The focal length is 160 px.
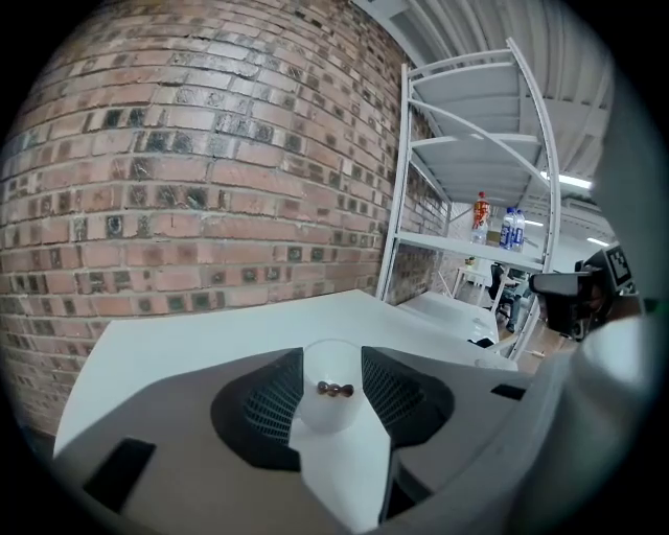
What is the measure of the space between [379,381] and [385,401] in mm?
12

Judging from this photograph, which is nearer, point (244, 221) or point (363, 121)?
point (244, 221)

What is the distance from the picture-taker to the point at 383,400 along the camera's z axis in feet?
0.238

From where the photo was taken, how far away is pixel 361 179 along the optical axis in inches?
20.89

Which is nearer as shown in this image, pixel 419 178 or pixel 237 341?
pixel 237 341

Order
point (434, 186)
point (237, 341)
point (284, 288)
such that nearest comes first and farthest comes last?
1. point (237, 341)
2. point (284, 288)
3. point (434, 186)

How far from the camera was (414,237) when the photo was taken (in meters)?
0.588

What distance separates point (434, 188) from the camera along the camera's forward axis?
94.1 cm

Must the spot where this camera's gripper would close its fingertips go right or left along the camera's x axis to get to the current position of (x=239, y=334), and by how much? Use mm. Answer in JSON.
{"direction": "left", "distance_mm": 204}

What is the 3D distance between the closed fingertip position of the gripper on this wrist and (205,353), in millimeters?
276

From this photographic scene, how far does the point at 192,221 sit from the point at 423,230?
3.894 ft

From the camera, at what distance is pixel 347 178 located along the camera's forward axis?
0.493 m

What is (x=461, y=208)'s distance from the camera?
1207mm

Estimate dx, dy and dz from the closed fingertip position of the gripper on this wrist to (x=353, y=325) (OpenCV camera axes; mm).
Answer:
(42, 103, 285)

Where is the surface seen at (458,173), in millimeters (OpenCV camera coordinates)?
(681, -506, 663)

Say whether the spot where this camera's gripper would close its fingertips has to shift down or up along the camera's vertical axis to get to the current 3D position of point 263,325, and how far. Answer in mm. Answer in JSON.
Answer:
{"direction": "down", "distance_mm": 85}

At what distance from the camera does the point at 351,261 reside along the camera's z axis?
605 millimetres

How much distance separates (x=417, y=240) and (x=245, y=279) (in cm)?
60.5

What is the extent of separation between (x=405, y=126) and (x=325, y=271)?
2.380 ft

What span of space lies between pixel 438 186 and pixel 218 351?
132.6 cm

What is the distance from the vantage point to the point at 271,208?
37.1cm

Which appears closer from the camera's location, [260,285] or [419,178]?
[260,285]

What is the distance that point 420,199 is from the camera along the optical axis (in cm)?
86.7

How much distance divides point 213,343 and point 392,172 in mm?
855

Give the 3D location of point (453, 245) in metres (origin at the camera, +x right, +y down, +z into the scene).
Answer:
(0.412, -0.072, 0.472)

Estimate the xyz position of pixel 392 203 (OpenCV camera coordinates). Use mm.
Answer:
(270, -292, 684)

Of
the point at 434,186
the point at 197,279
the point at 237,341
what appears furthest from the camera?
the point at 434,186
